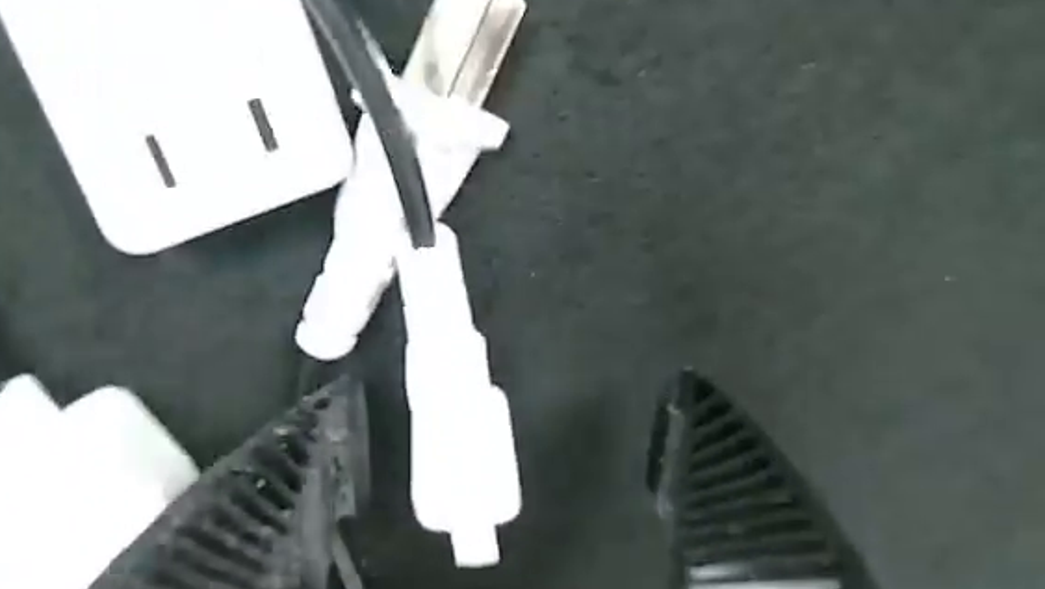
Query: What would the small white plug at <464, 482> measure tip to tip? Roughly is fine. Write numbers in words.
Result: Two inches
Query: Is the small white plug at <464, 482> more than 1.2 inches wide, edge to edge? (Y/N)
Result: N
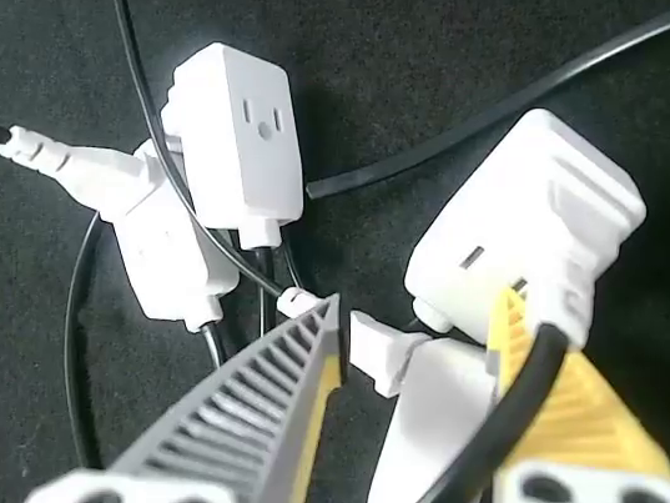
Query: What would the white connector at <228, 111> measure tip to tip? Roughly is fine. Write numbers in words.
Result: Two inches
Query: Is the white connector at <228, 111> more than 2 inches wide, edge to edge? (Y/N)
Result: N
